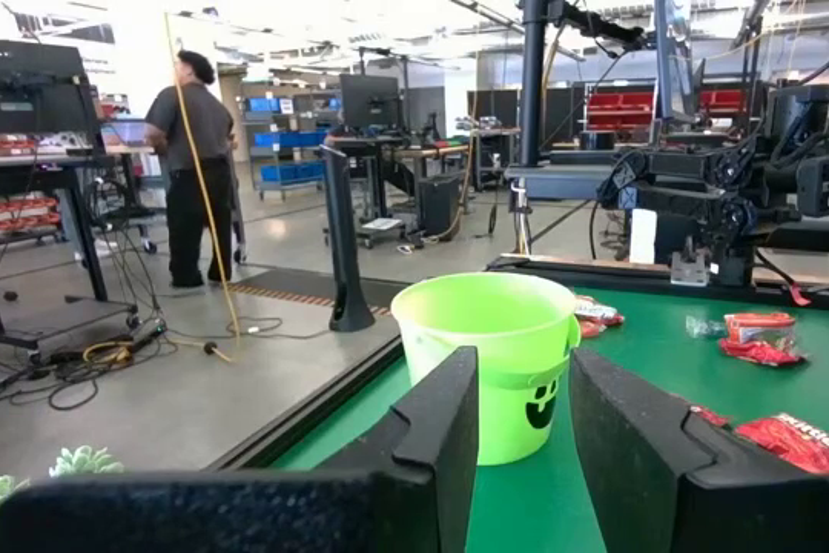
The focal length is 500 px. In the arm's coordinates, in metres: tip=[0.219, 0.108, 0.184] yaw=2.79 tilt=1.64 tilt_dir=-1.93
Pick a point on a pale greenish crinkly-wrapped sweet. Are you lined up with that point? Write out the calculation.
Pale greenish crinkly-wrapped sweet: at (92, 460)
Where the gripper would land if it went straight down: below the image
Offset right in the image ≈ -0.156 m
Offset up in the image ≈ 0.057 m
Image right, in the arm's axes = (cos(yaw), sin(yaw)) = (cos(2.79), sin(2.79)) = (-0.939, 0.344)
Image up, in the arm's axes = (-sin(yaw), cos(yaw)) = (-0.344, -0.939)
Move = offset right · image right + offset up · image up = -0.156 · (-0.939, 0.344) + 0.057 · (-0.344, -0.939) = (0.127, -0.107) m
New position = tip + move = (0.219, 0.108) + (0.127, -0.107) = (0.346, 0.001) m
Distance to move = √(0.127² + (-0.107)²) = 0.166 m
Lined up (within 0.02 m)? 0.166 ≥ 0.02, so no
